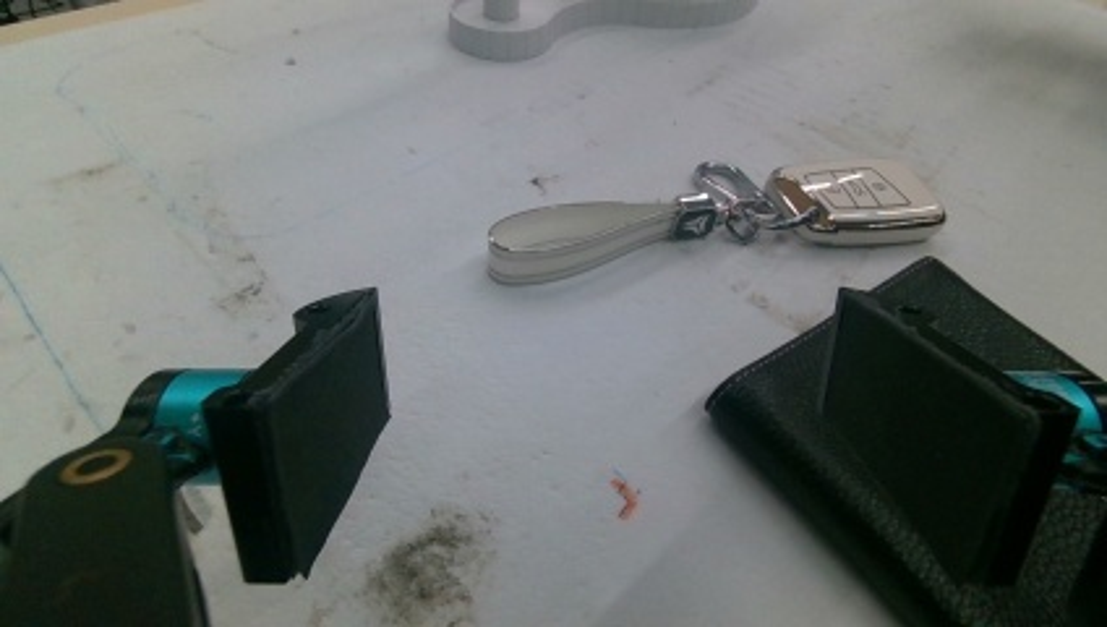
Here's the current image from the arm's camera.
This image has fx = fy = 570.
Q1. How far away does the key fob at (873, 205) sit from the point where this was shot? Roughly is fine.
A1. Estimated at 23 centimeters.

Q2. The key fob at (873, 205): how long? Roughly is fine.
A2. Roughly 7 centimeters at its longest.

